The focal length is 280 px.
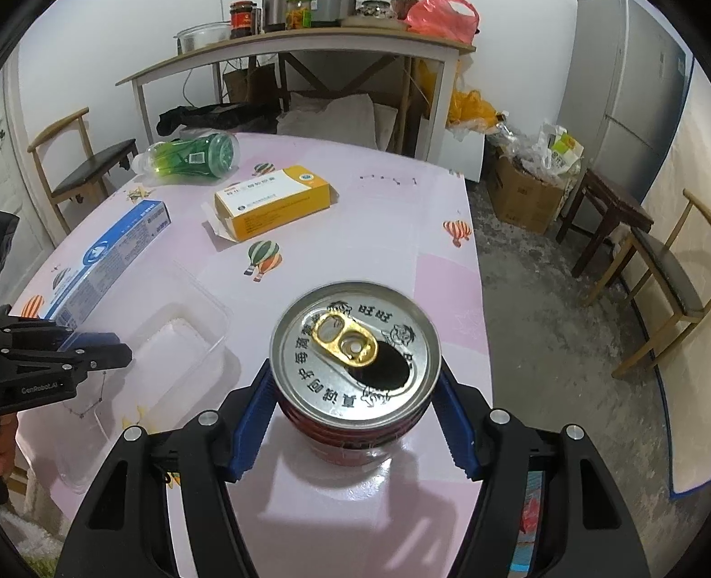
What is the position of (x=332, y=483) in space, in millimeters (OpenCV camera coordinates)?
(-13, 110, 130)

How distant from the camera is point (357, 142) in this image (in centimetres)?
114.6

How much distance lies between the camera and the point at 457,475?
0.135 m

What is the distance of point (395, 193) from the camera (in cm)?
34.8

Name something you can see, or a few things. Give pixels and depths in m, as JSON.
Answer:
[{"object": "red can", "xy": [355, 357], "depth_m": 0.094}]

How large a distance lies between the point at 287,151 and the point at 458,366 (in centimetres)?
43.5

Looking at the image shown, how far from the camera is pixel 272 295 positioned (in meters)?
0.221

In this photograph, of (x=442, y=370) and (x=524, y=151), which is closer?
(x=442, y=370)

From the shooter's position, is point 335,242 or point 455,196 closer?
point 335,242

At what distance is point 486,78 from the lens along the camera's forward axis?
4.275 feet

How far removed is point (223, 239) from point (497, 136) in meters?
1.601

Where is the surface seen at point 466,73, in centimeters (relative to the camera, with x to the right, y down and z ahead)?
(73.2, -141.1, 132.0)

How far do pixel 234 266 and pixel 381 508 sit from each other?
8.94 inches

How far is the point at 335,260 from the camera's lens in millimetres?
253

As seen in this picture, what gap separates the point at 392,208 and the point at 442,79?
1.552 feet

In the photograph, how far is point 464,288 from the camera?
24.2 centimetres

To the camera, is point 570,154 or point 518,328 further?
point 570,154

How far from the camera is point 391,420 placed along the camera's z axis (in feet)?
0.265
